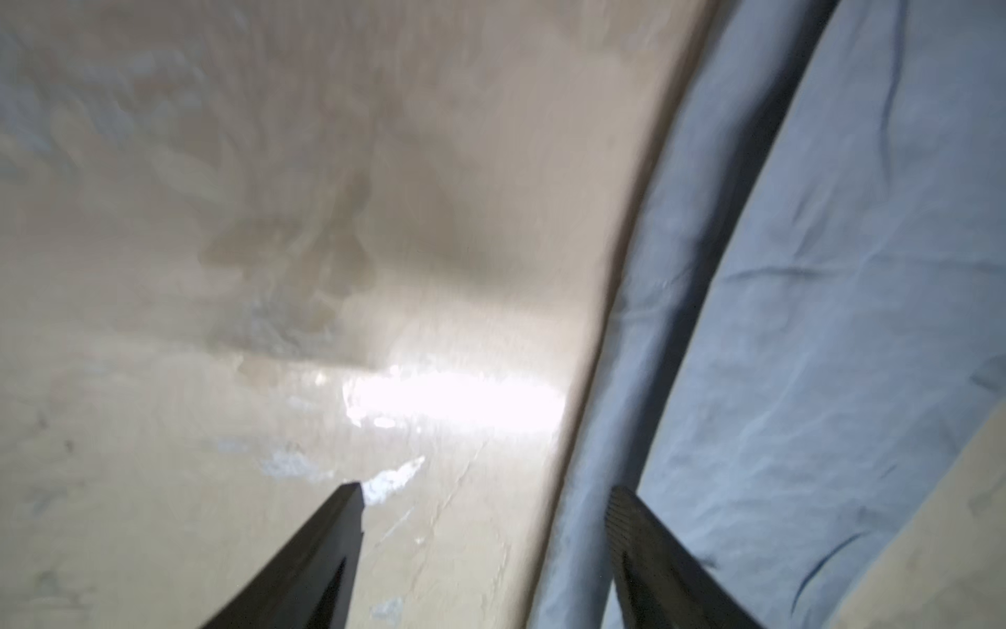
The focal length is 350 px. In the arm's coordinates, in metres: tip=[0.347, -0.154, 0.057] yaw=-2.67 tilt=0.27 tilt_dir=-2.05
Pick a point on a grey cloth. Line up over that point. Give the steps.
Grey cloth: pixel (840, 383)
Going straight down, the gripper lands at: (454, 407)
Gap right in the image ~ 0.178 m
Gap up in the image ~ -0.005 m, ignoring height (the point only appears above the landing spot because of the viewpoint)
Image right, in the arm's axes = (cos(yaw), sin(yaw)) = (cos(-2.67), sin(-2.67)) = (-0.891, -0.454)
Image up, in the arm's axes = (-sin(yaw), cos(yaw)) = (0.454, -0.891)
Move = gap right * image right + gap up * image up = 0.178 * (-0.891, -0.454) + (-0.005) * (0.454, -0.891) = (-0.161, -0.076) m
Goal = tip + move = (0.347, -0.154) + (-0.161, -0.076) = (0.186, -0.230) m
Length of the move = sqrt((-0.161)**2 + (-0.076)**2) = 0.178 m
Lined up already (within 0.02 m)? 0.178 >= 0.02, so no
